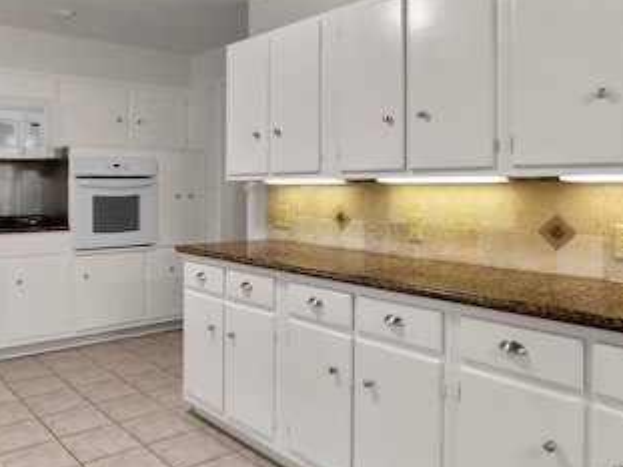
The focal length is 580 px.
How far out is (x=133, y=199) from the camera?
15.4ft

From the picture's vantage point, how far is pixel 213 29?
4.56 m

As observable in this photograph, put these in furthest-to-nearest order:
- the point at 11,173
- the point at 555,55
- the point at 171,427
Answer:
the point at 11,173 > the point at 171,427 > the point at 555,55

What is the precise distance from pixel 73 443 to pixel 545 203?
7.96 ft

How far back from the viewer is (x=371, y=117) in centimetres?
261

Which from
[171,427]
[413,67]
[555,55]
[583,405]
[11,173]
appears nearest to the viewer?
[583,405]

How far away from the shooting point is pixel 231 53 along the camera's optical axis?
10.8ft

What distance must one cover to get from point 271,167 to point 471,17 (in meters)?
1.29

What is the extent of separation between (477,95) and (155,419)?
232cm

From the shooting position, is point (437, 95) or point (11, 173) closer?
point (437, 95)

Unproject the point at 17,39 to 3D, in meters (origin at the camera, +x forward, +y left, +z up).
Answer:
(4.33, 2.39, 1.58)

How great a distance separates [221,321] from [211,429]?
603 mm

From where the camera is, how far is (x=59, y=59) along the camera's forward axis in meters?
4.61

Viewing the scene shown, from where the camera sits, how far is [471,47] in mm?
2238

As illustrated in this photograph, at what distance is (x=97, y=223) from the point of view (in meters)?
4.47

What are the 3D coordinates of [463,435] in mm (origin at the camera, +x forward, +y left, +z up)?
(1984, -464, -628)

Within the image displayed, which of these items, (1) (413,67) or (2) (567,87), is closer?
(2) (567,87)

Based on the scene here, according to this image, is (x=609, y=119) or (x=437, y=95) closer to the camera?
(x=609, y=119)

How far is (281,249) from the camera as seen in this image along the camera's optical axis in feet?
10.1

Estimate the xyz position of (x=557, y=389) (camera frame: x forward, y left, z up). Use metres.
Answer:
(1.76, -0.67, -0.42)

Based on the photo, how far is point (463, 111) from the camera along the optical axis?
7.51 ft

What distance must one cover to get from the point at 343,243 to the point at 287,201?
0.51 m

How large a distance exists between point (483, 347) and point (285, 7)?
2.48 meters
